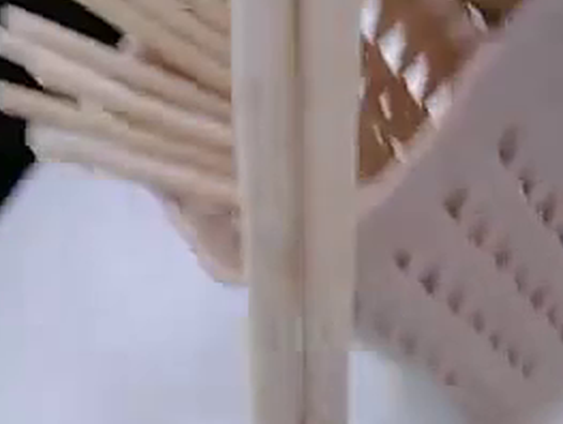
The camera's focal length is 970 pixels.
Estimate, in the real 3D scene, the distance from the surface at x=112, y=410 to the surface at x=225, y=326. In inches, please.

About 2.4in

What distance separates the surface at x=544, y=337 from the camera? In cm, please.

About 27.2cm

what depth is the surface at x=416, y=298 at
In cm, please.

About 22.9cm

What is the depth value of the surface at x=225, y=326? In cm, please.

About 37.5cm

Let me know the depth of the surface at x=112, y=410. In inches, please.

About 15.3in

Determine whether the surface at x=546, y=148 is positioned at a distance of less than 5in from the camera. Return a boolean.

False

